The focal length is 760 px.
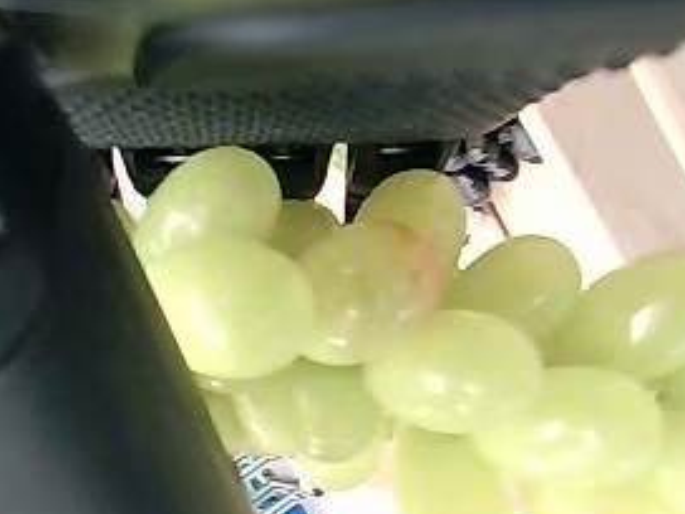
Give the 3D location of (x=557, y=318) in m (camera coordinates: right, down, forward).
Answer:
(0.032, 0.010, 0.125)

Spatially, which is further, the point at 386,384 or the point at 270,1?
the point at 386,384

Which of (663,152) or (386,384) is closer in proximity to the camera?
(386,384)

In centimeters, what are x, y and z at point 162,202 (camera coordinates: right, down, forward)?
(-2.8, -0.9, 11.7)

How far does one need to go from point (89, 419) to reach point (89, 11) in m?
0.03

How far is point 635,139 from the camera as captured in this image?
1.402 feet

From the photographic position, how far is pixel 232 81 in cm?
7.5

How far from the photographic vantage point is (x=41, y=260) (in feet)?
0.20

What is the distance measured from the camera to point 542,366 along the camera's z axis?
0.12 metres

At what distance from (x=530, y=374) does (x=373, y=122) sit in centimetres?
4.5

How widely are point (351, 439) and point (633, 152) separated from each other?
1.118ft

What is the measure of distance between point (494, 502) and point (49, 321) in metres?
0.09

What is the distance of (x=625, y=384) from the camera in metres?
0.12

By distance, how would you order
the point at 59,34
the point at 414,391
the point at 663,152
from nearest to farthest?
the point at 59,34 → the point at 414,391 → the point at 663,152

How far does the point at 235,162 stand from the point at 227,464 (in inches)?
2.00

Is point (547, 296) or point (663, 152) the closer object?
point (547, 296)

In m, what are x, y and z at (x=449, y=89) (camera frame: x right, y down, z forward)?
(0.010, -0.016, 0.082)

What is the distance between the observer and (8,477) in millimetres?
60

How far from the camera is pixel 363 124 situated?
9.2 centimetres

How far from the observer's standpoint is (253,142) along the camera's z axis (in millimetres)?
100

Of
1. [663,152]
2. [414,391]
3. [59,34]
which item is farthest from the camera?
[663,152]

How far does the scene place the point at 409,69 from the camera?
0.08 meters
